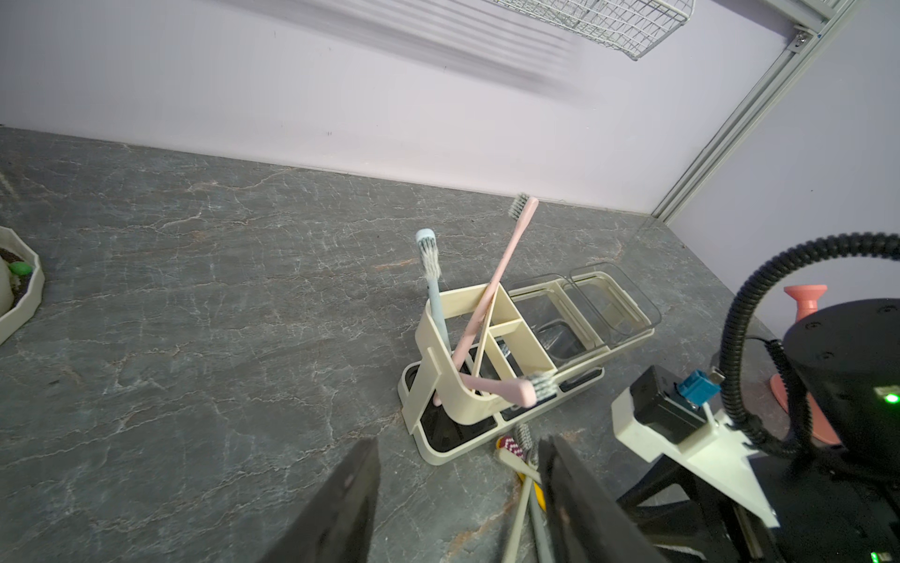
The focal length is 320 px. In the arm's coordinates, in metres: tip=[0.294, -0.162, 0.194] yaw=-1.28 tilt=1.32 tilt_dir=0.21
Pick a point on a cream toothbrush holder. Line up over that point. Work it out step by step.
Cream toothbrush holder: pixel (438, 361)
Spot straight below the gripper: below the image
Error right in the image ~ 0.014 m
Error up in the image ~ 0.085 m
Image right, in the arm's axes = (cos(yaw), sin(yaw)) = (cos(-1.28), sin(-1.28)) = (0.287, -0.958)
Image up, in the arm's axes = (-sin(yaw), cos(yaw)) = (0.958, 0.287)
Move = error right * image right + error up * image up = 0.014 * (0.287, -0.958) + 0.085 * (0.958, 0.287) = (0.085, 0.011) m
Target = tip + move = (0.294, -0.162) + (0.085, 0.011) = (0.379, -0.151) m
Distance to move = sqrt(0.085**2 + 0.011**2) = 0.086 m
Already lined up (within 0.02 m)? 0.086 >= 0.02, so no
